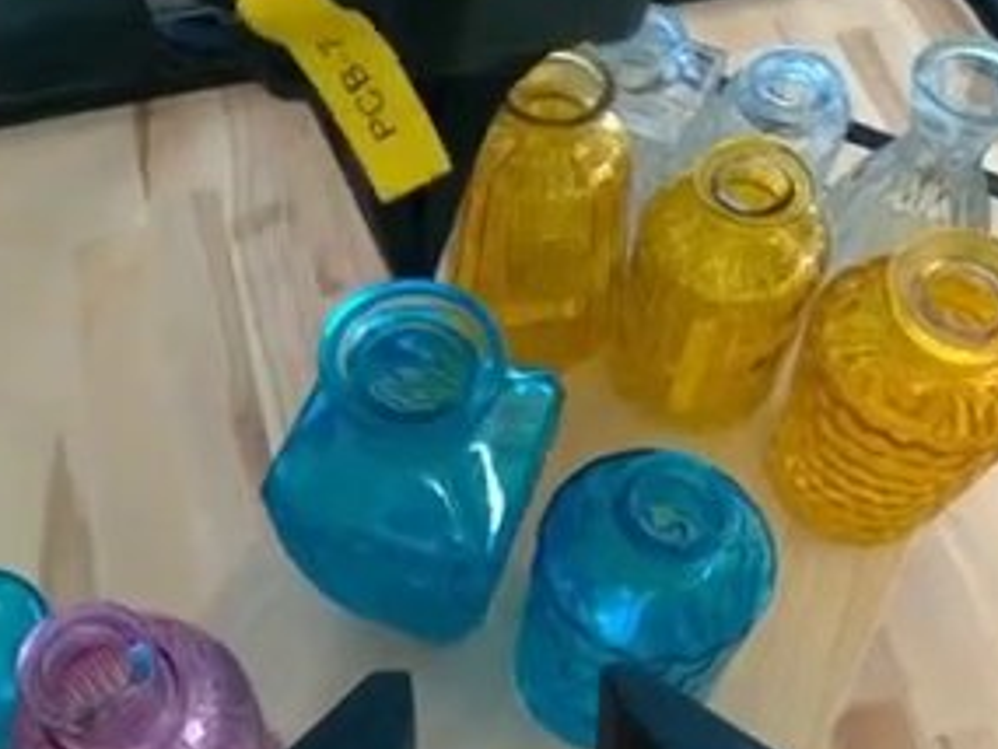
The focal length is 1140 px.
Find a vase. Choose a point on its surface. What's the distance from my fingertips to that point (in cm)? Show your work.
Where the fingertips would meet: at (506, 718), depth ≈ 10.9 cm
Vase: at (411, 463), depth ≈ 28.3 cm
Forward = object depth - fingertip depth = 28.3 - 10.9 = 17.4 cm
Right of the fingertips ≈ -0.7 cm
Down from the fingertips ≈ -3.3 cm
Total distance = √(forward² + right² + down²) = √(17.4² + (-0.7)² + (-3.3)²) = 17.7 cm
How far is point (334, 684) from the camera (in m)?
0.372
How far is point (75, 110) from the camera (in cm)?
71.0
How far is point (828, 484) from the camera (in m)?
0.369
